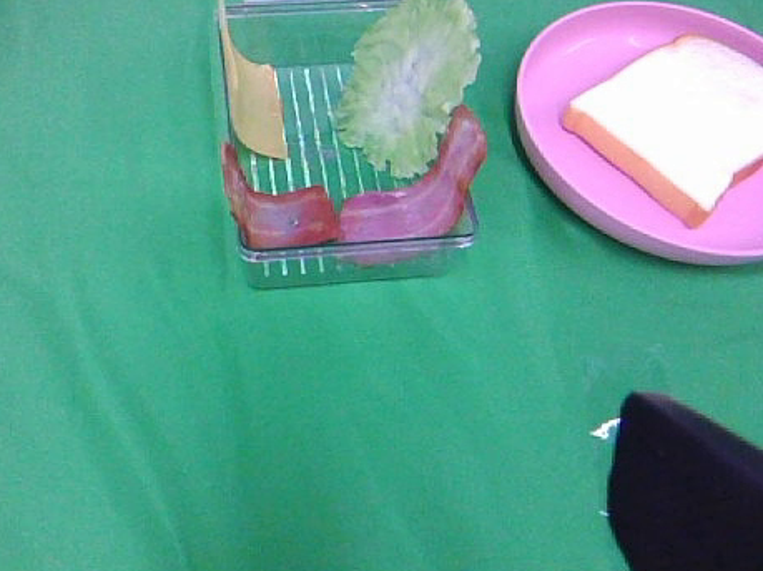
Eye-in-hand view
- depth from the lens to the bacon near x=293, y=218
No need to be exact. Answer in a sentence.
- The estimated depth of the bacon near x=293, y=218 from the camera is 499 mm.
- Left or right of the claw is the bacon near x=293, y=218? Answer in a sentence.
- Compared with the jaws, the bacon near x=293, y=218 is off to the right.
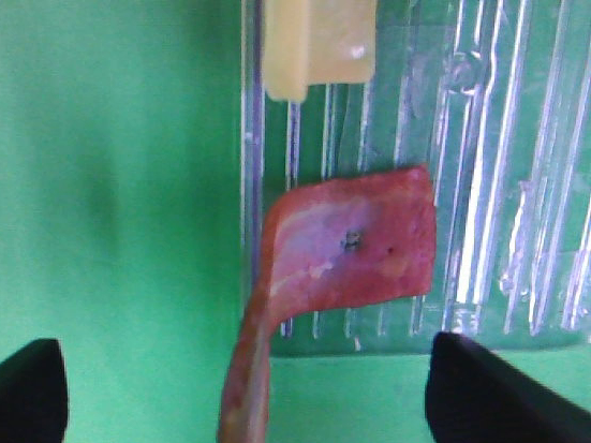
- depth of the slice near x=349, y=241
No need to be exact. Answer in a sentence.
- The estimated depth of the slice near x=349, y=241 from the camera is 166 mm.
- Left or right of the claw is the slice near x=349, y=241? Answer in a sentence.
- Compared with the jaws, the slice near x=349, y=241 is off to the right.
